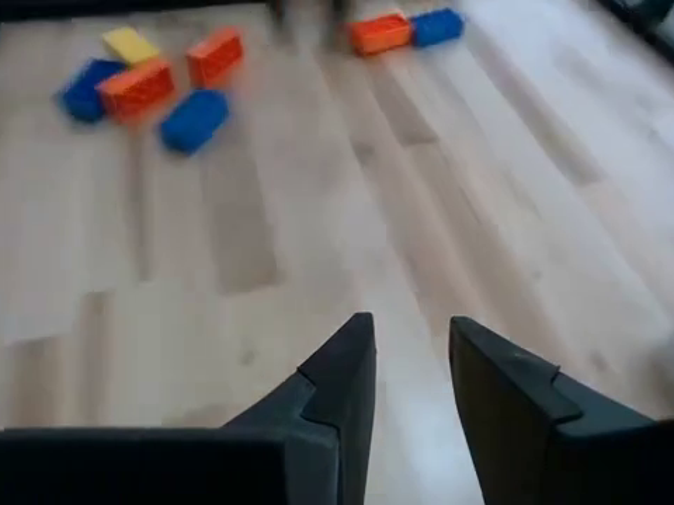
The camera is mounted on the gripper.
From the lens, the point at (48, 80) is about 466 mm away.
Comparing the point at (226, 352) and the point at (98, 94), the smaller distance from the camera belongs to the point at (226, 352).
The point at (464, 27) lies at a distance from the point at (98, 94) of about 390 mm.
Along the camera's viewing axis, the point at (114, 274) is 333 mm out.
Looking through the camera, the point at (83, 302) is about 320 mm away.
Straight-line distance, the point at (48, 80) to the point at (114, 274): 258 mm.
